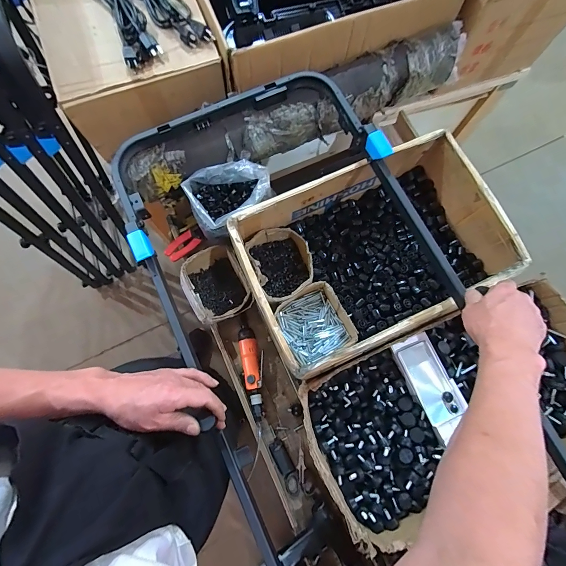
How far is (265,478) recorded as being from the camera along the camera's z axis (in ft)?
3.950

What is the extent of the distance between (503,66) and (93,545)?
1.325 m

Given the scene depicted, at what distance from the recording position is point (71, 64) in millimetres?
671

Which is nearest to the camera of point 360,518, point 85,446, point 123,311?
point 85,446

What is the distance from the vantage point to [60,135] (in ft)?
2.290

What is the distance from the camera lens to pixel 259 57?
657mm

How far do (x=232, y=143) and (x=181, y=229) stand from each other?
0.275 metres

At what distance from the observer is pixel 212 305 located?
78.2 cm

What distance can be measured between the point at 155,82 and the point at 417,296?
2.360 ft

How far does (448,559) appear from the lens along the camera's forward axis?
0.791ft

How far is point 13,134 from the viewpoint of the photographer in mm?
657

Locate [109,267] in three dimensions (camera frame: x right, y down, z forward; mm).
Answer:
(-755, -67, 1387)

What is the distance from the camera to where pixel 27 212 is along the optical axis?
2.855ft

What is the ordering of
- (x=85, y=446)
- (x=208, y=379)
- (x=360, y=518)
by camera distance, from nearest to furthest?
1. (x=85, y=446)
2. (x=208, y=379)
3. (x=360, y=518)

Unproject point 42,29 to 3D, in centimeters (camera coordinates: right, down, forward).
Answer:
(-51.8, -54.6, 68.7)

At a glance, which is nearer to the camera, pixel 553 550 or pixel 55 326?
pixel 553 550

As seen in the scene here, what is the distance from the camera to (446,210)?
781mm

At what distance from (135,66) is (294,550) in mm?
1029

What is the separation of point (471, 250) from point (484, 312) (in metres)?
0.401

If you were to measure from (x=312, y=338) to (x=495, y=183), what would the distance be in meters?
1.633

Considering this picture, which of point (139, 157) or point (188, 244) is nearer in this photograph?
point (139, 157)

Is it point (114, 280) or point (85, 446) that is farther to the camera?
point (114, 280)

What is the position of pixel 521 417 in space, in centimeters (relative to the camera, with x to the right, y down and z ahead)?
(23.5, 13.2, 31.4)
